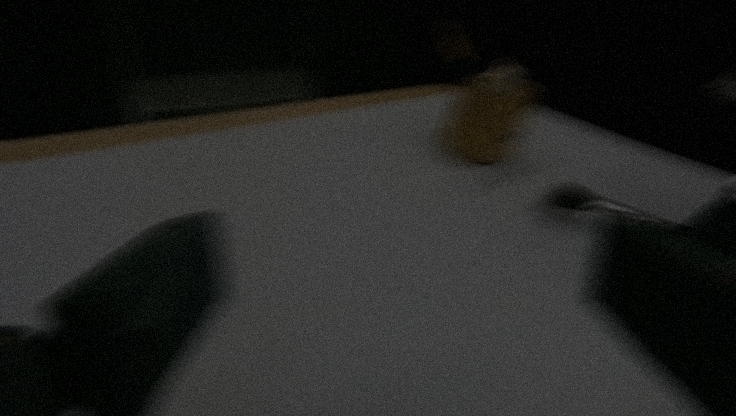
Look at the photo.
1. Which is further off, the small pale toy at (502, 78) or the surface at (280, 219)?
It would be the small pale toy at (502, 78).
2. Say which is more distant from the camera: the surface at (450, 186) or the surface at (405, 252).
The surface at (450, 186) is more distant.
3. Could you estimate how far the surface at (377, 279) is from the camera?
About 247 mm from the camera.
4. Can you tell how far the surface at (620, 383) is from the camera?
201 mm or so.
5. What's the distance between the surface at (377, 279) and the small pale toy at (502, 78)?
Estimated: 227 mm.
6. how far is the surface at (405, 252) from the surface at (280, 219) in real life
I get 98 mm.
